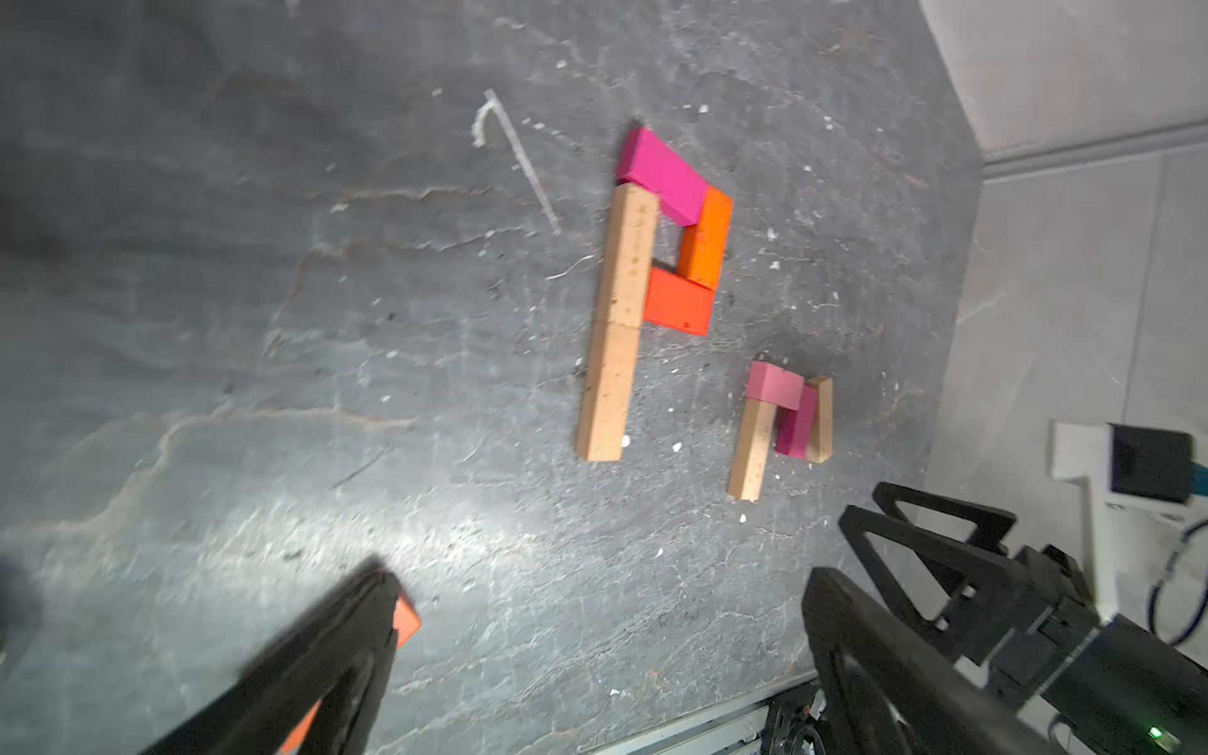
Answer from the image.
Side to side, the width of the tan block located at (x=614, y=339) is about 28 millimetres.
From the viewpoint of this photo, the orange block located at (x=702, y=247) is 277 millimetres away.
